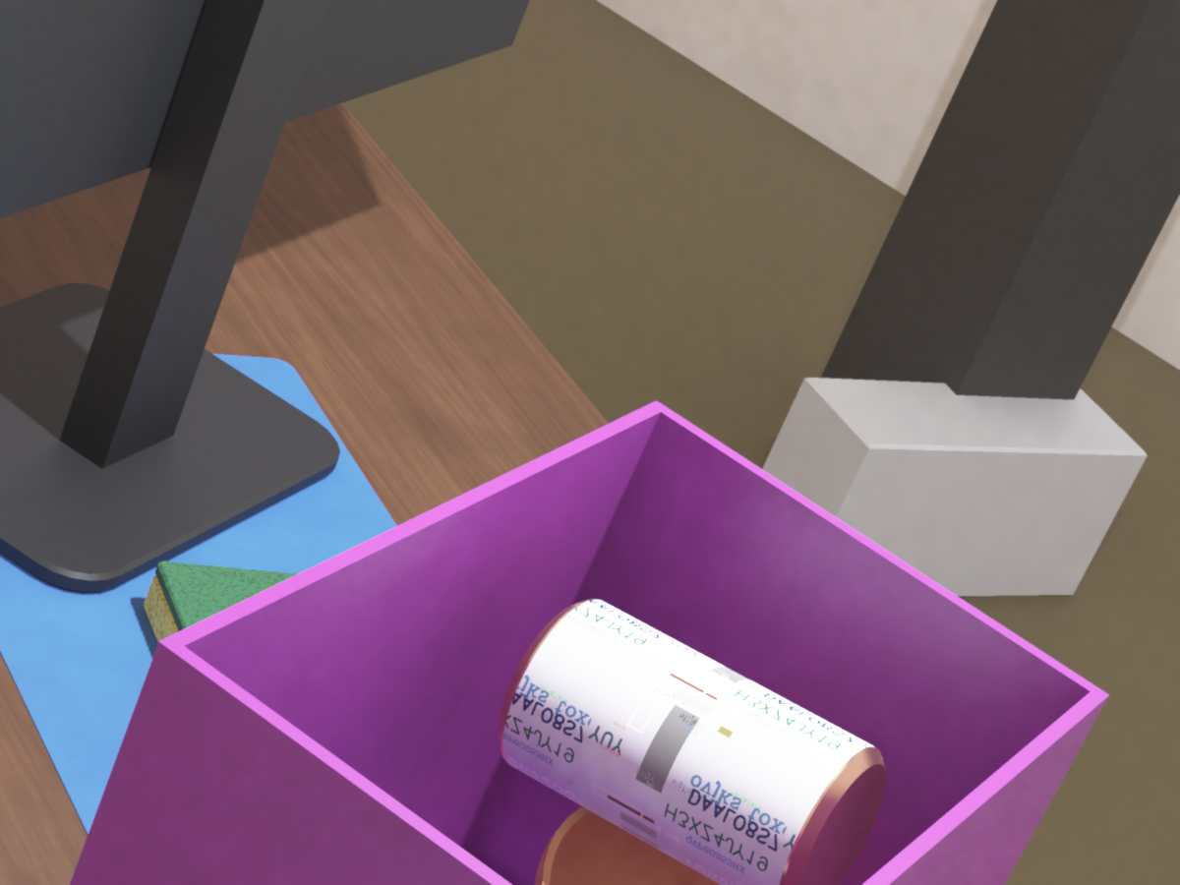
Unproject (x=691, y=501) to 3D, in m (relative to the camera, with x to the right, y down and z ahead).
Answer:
(0.038, 0.022, 1.155)

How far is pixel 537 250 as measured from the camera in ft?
13.005

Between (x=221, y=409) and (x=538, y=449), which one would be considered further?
(x=538, y=449)

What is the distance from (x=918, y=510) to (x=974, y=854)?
2.421m

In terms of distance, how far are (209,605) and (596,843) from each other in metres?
0.258

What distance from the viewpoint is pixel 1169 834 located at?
10.852 ft

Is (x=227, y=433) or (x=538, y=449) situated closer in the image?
(x=227, y=433)

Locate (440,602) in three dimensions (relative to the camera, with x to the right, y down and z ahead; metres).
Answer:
(-0.052, 0.055, 1.069)

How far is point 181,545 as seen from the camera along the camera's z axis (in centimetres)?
136.0

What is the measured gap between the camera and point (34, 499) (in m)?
1.343

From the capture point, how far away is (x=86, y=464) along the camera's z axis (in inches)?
54.37

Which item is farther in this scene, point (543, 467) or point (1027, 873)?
point (1027, 873)

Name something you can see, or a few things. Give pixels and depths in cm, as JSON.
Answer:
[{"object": "can", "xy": [688, 752], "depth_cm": 103.9}]

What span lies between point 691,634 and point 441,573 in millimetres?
148

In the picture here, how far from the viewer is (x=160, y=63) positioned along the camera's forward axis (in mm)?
1286

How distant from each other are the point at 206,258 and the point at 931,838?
516 millimetres

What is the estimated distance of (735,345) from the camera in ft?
12.922

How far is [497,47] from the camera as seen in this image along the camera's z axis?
1.582m
